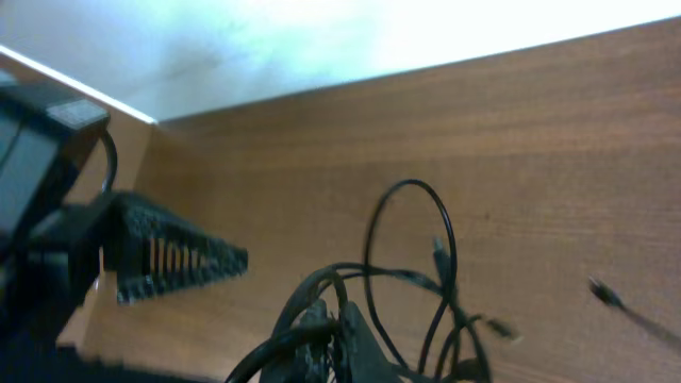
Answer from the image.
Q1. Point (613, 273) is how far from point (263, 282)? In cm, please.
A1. Approx. 45.3 centimetres.

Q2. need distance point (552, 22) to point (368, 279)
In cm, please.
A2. Approx. 38.7 centimetres.

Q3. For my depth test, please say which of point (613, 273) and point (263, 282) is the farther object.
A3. Point (263, 282).

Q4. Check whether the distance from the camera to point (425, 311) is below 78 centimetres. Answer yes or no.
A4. Yes.

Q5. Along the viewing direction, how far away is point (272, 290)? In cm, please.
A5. Approx. 54.1 centimetres.

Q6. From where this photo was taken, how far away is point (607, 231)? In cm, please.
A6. Approx. 34.5 centimetres.

